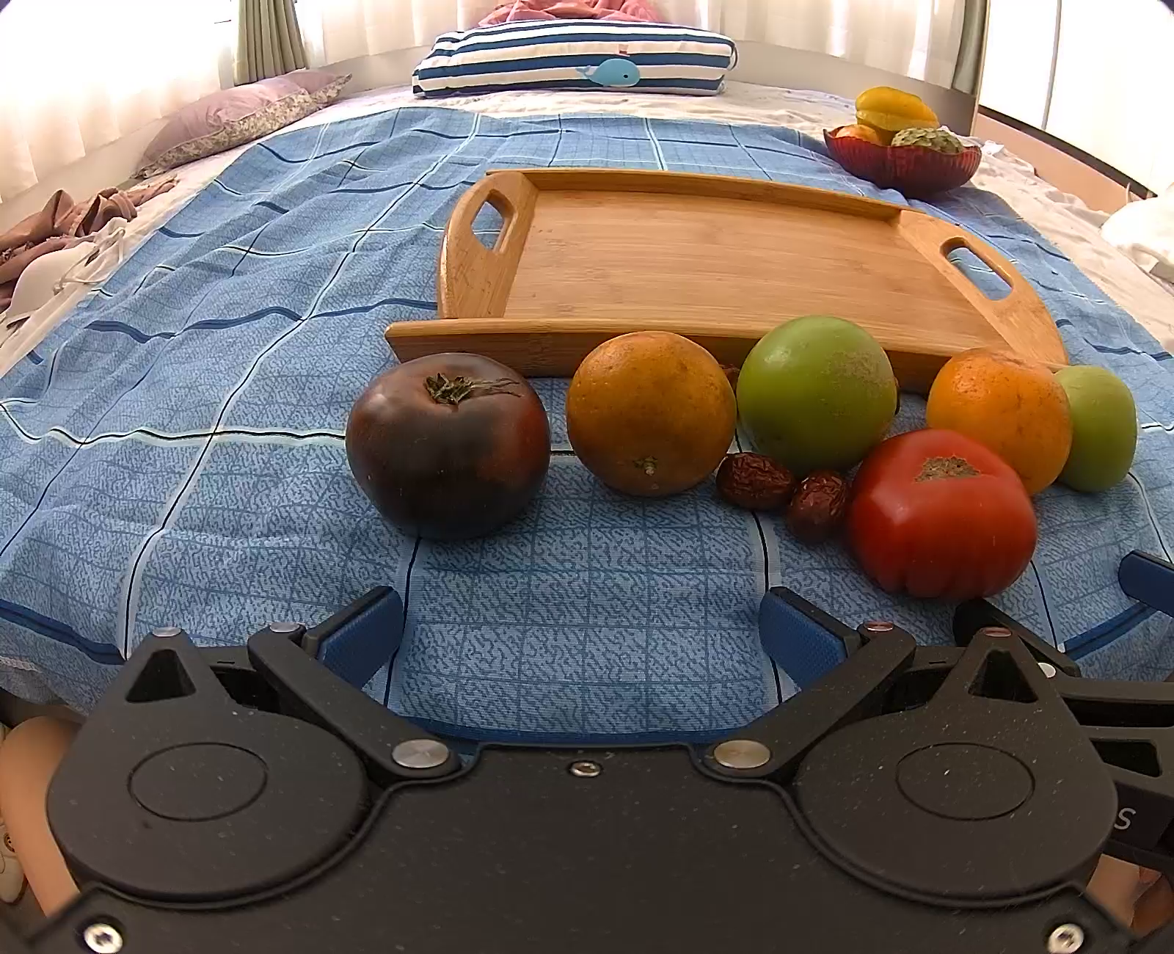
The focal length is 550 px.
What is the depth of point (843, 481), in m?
0.158
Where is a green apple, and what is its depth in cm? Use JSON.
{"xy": [815, 392], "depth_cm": 16.3}
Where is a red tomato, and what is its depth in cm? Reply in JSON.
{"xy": [943, 514], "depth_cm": 12.8}
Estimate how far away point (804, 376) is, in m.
0.165
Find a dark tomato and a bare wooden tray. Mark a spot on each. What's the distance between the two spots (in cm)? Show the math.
Dark tomato: at (448, 444), depth: about 14.5 cm
Bare wooden tray: at (705, 257), depth: about 30.3 cm
Offset in the image plane: about 15.8 cm
Depth offset = 30.3 - 14.5 = 15.8 cm
Distance = sqrt(offset in the image plane^2 + depth offset^2) = sqrt(15.8^2 + 15.8^2) = 22.3 cm
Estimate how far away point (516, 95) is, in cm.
92.5
